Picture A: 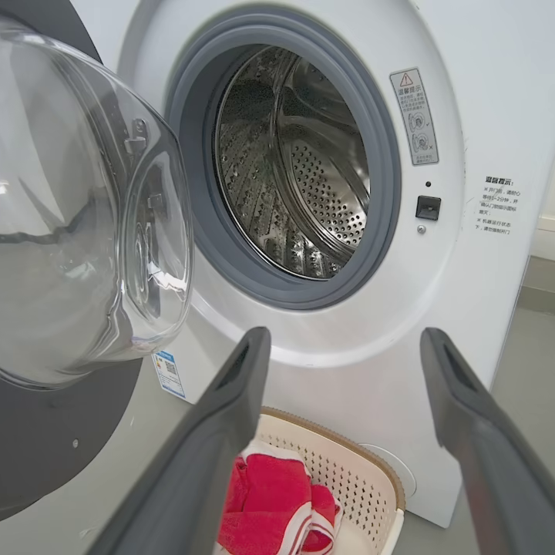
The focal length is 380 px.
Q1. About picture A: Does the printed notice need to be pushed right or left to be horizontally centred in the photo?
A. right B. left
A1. B.

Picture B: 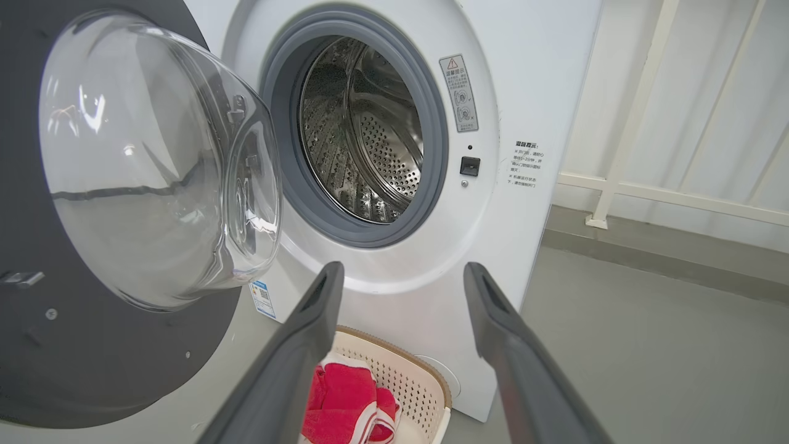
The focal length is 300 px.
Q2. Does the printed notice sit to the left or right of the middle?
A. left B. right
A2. B.

